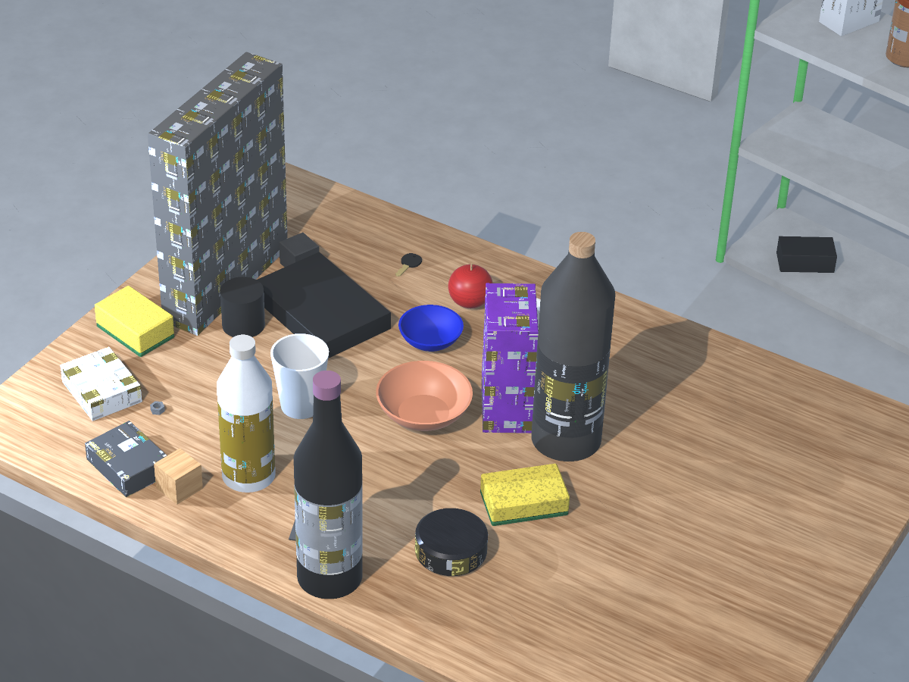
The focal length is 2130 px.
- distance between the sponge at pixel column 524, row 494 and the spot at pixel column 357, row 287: 0.4 metres
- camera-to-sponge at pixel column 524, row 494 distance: 2.5 metres
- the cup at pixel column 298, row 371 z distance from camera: 2.6 metres
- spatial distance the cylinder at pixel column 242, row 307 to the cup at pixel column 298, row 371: 0.2 metres
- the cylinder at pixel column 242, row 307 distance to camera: 2.8 metres
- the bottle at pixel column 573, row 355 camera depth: 2.5 metres
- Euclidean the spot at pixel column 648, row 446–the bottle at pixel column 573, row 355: 0.2 metres
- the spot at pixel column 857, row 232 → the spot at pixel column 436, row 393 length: 1.9 metres
